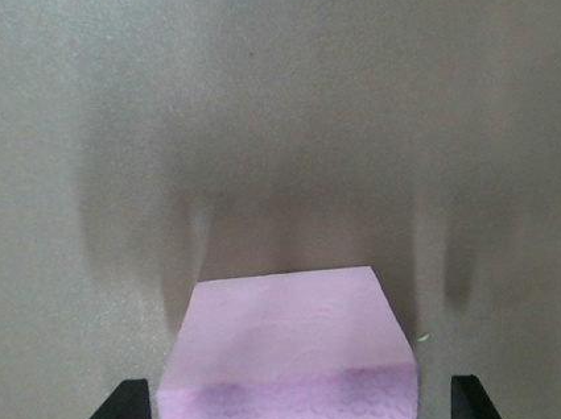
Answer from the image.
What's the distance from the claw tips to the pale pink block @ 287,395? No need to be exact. 5 cm
